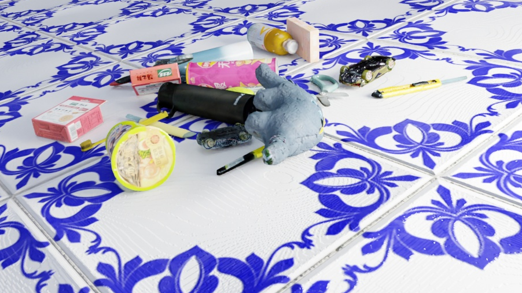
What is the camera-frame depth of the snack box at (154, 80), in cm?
124.2
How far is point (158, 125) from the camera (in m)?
1.096
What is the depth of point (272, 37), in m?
1.412
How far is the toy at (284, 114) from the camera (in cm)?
94.8
